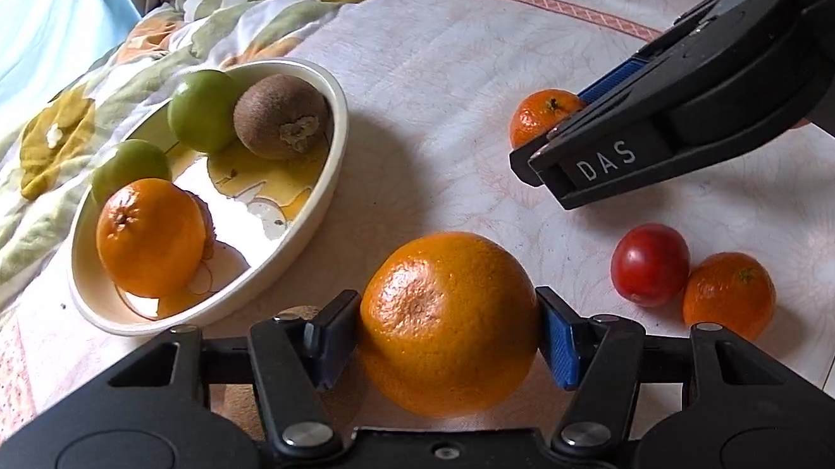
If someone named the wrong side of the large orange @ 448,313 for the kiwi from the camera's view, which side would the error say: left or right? right
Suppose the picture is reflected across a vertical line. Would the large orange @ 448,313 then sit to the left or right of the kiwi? left
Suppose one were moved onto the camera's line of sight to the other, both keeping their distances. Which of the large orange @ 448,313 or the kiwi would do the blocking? the large orange
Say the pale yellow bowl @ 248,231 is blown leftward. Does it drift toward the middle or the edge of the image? the edge
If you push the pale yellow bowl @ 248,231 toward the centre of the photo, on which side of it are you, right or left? left
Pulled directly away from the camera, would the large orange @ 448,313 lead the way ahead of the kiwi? no
